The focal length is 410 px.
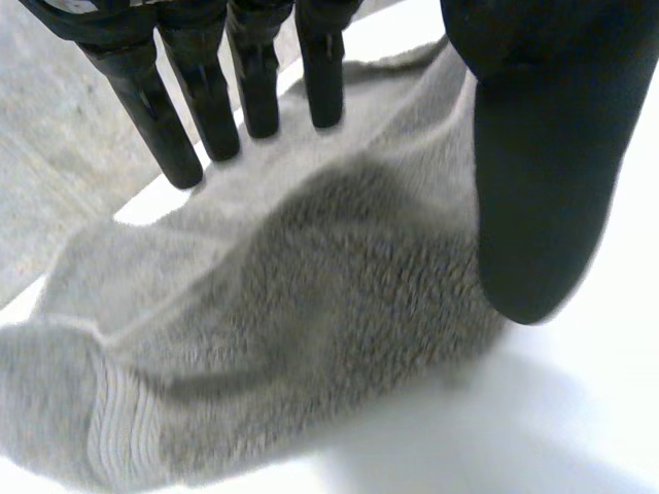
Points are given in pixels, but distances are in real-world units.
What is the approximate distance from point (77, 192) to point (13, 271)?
147 mm

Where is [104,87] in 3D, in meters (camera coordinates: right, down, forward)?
(-0.366, -0.264, 0.649)

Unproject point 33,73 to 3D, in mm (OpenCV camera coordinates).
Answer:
(-436, -260, 589)

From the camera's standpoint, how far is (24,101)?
58.5 centimetres

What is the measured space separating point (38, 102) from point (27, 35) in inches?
3.61

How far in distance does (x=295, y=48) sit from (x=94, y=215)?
540 mm

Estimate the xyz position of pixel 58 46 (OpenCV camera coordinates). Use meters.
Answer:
(-0.411, -0.308, 0.605)

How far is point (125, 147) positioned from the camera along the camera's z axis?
679mm

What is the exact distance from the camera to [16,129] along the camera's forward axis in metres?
0.583

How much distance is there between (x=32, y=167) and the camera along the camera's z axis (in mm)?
600

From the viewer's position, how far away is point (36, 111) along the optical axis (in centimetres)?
59.6

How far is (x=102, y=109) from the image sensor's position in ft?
2.135

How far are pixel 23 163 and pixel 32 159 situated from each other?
13mm

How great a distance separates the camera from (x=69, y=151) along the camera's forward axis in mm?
628

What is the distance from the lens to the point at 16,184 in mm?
589

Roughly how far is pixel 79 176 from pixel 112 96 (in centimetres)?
14.3

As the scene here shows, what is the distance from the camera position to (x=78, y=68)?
24.57 inches
